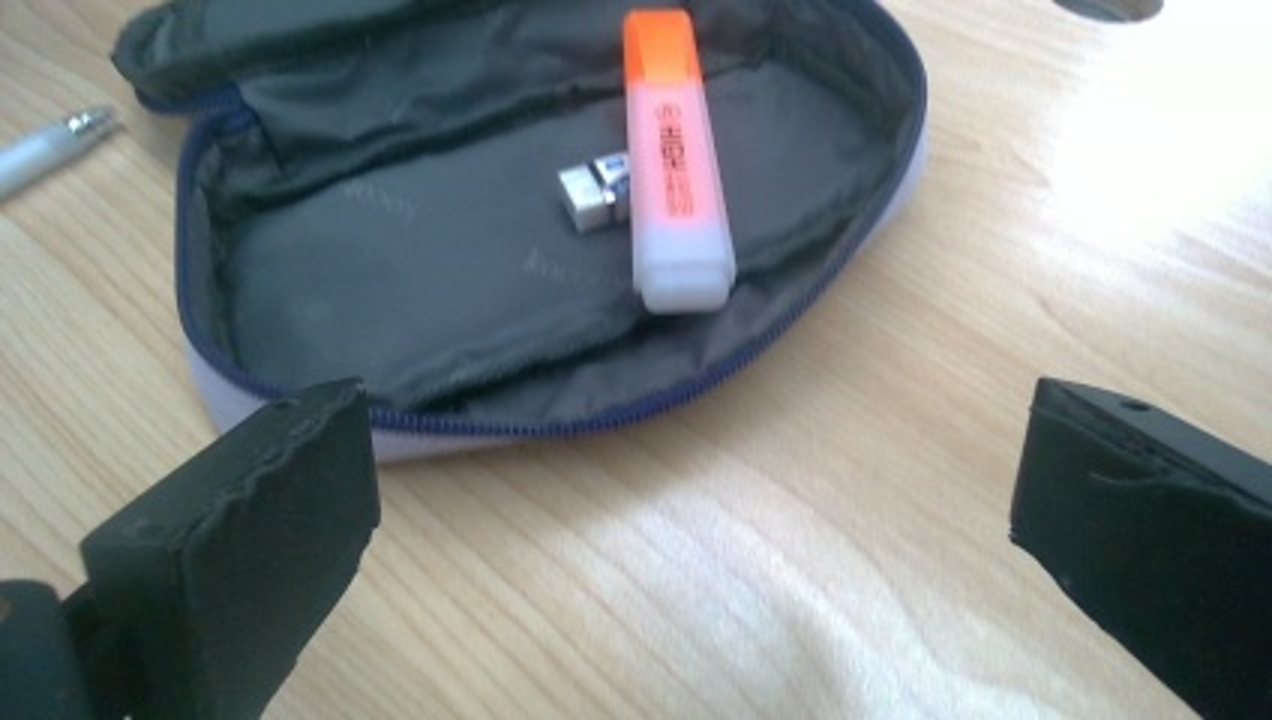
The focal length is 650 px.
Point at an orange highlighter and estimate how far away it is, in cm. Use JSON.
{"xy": [682, 244], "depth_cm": 15.9}
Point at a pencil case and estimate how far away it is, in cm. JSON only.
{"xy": [385, 262], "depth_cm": 18.6}
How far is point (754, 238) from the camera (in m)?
0.183
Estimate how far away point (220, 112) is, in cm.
19.3
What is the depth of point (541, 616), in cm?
14.5
